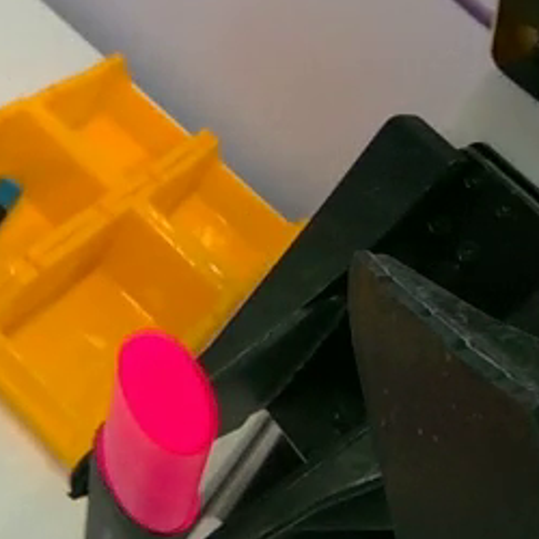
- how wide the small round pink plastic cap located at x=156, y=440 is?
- 0.02 m
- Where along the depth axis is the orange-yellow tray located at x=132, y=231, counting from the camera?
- 0.68 m
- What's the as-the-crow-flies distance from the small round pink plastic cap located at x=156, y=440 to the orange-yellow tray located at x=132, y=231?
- 0.53 m
